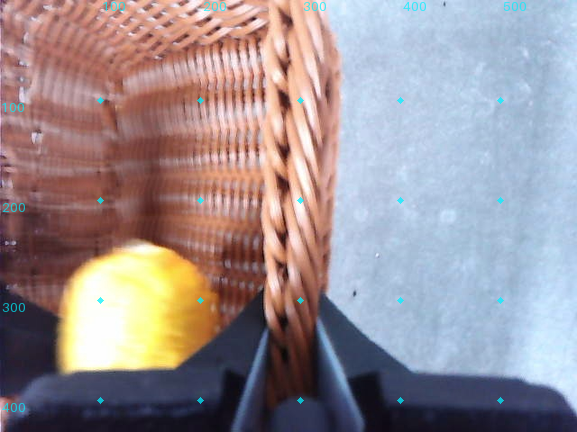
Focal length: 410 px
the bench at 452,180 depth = 0.291 m.
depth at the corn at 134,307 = 0.138 m.
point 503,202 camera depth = 0.273 m.
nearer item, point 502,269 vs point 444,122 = Point 502,269.
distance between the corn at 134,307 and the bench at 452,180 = 0.233 m.
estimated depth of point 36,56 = 0.218 m.
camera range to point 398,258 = 0.293 m.
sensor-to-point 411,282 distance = 0.284 m.
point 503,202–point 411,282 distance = 0.081 m.
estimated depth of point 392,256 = 0.294 m.
